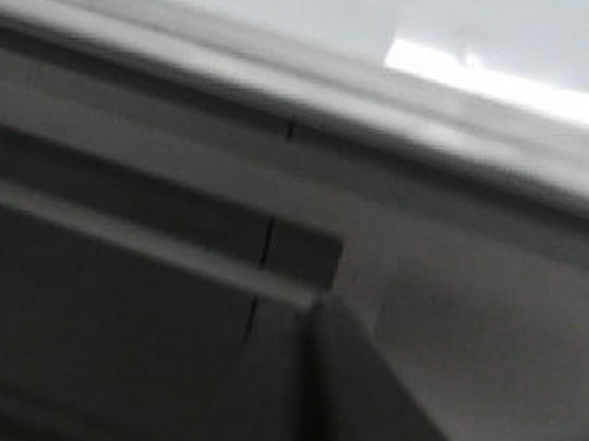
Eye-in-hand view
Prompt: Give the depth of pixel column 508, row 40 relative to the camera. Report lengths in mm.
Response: 257 millimeters

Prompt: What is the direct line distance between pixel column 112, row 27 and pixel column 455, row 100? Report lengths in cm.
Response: 10.4 centimeters

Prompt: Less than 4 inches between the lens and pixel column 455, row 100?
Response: No

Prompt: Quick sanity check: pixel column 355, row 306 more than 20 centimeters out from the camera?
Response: Yes

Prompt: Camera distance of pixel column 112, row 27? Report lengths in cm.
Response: 27.3 centimeters

